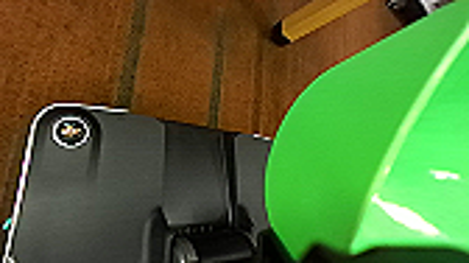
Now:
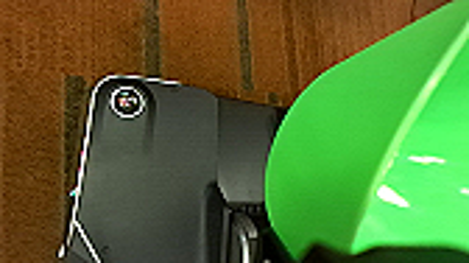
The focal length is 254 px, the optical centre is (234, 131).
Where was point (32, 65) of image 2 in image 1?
[12, 70]
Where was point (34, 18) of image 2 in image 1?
[31, 28]
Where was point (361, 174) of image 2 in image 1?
on the gripper
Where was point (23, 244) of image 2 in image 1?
out of view
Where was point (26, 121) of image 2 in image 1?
out of view
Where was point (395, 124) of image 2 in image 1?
on the gripper
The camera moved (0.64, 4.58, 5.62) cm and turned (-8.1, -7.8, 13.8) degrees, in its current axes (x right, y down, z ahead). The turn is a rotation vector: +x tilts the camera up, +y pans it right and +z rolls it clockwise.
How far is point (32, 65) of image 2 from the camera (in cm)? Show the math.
In image 1: (12, 70)
Lens distortion: small
Without the rotation = (12, 70) rotated by (8.1, 7.8, -13.8) degrees = (50, 87)
Shift in y = 87 − 65 = 22 px
Pixels from centre = 87 − 131 = -44 px
Depth = (focal length × move down − pixels from centre × move ahead) ÷ shift = (254 × 4.58 − (-44) × 5.62) ÷ 22 = (1163.32 − (-247.28)) ÷ 22 = 1410.6 ÷ 22 = 64.1 cm
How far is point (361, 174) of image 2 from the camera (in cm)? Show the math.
In image 1: it moves with the camera, so can't triangulate
Estimated depth ≈ 8.5 cm
